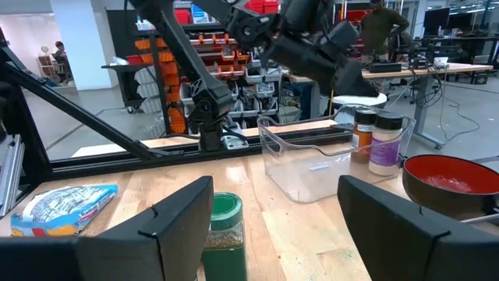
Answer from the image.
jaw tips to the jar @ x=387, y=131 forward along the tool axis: 31.8 centimetres
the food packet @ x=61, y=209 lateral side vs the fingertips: Left
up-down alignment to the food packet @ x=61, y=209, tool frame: Down 16.3 centimetres
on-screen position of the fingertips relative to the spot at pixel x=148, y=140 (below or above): Below
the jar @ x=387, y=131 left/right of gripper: Right
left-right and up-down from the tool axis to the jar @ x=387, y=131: Right 22.5 centimetres, down 8.1 centimetres
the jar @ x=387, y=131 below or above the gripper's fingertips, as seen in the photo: Above
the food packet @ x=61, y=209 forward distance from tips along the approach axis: 20.7 centimetres
